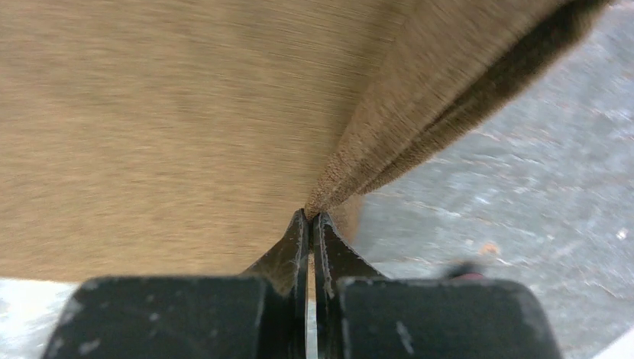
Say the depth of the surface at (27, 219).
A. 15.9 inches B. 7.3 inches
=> B.
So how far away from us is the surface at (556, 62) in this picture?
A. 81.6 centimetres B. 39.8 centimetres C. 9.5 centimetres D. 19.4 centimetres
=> D.
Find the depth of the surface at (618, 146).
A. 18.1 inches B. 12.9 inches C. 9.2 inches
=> C.
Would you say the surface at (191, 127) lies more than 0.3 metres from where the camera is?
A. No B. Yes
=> A.
